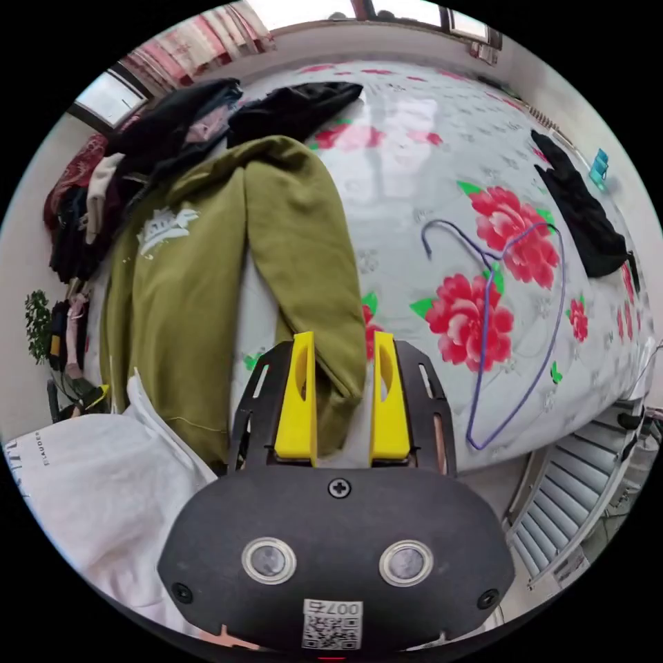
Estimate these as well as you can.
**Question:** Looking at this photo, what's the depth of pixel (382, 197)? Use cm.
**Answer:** 22.5 cm

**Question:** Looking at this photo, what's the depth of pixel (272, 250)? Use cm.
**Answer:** 21.9 cm

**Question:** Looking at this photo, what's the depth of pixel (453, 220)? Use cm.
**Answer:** 20.7 cm

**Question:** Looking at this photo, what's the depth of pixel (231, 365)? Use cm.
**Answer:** 23.2 cm

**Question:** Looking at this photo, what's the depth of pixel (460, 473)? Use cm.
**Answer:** 17.9 cm

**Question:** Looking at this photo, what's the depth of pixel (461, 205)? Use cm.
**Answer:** 20.7 cm

